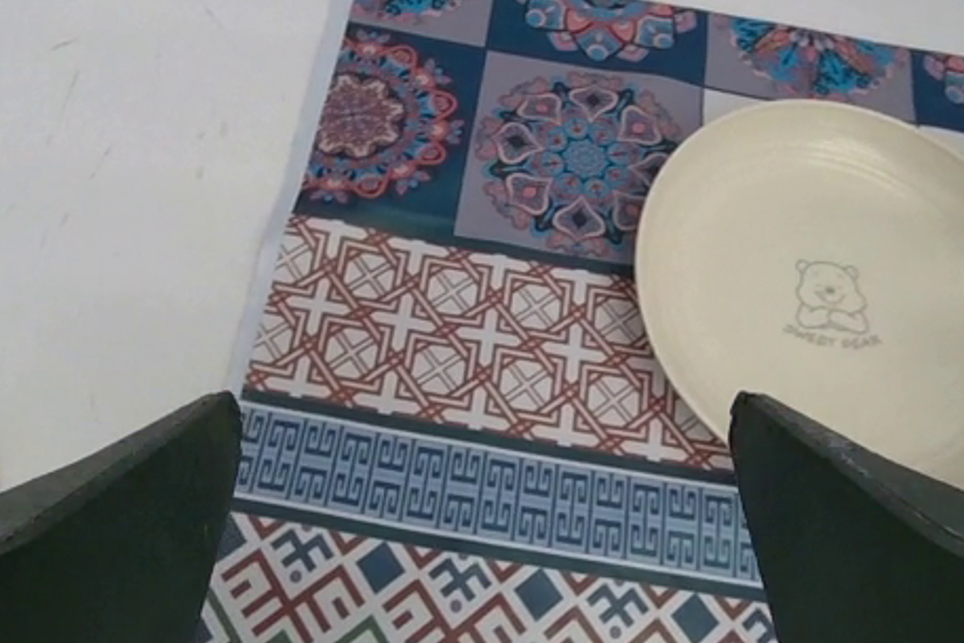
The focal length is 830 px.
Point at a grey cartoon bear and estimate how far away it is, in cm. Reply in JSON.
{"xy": [832, 302], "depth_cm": 38.2}
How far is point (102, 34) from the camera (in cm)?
41.7
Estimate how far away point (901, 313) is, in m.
0.383
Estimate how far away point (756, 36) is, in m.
0.453
